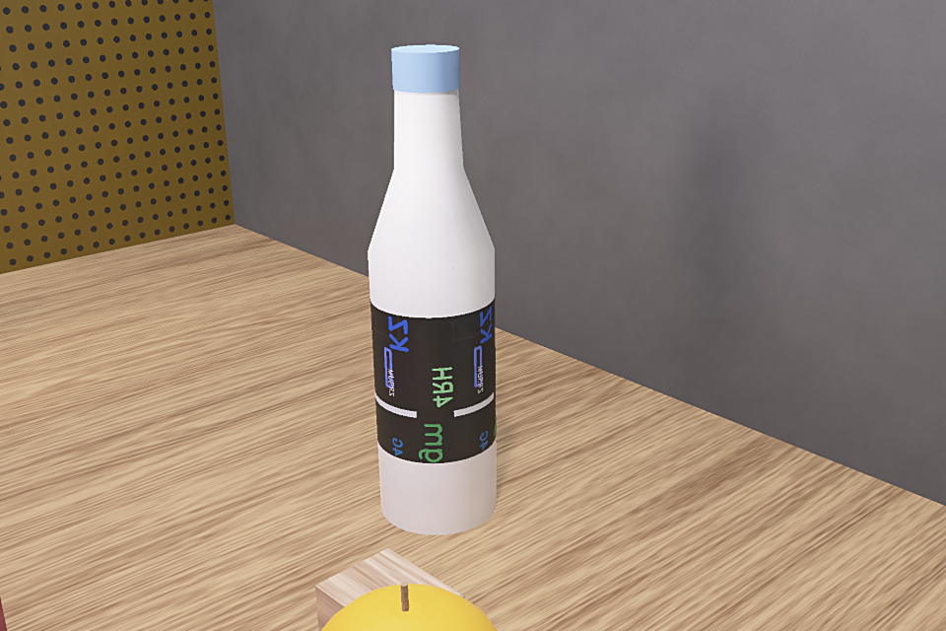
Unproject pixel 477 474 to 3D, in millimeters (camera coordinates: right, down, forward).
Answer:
(2, 78, 514)

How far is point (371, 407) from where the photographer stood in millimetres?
653

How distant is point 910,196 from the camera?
0.51 m

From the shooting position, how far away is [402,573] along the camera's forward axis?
0.44m

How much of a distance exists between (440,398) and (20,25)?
23.52 inches

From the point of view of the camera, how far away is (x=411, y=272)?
1.540 ft

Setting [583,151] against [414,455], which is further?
[583,151]

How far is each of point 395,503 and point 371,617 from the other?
6.76 inches

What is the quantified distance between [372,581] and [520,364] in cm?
29.5

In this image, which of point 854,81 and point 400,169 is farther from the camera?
point 854,81

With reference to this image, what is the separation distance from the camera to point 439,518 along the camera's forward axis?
0.51 meters

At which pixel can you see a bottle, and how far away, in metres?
(433,313), 0.475 metres

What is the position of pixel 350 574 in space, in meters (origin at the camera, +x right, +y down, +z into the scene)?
(-0.052, 0.110, 0.444)

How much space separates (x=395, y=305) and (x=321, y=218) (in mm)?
465

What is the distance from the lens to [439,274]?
46.9cm

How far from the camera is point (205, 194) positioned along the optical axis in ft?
3.36

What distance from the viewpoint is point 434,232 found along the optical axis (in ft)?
1.53

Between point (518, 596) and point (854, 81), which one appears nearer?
point (518, 596)
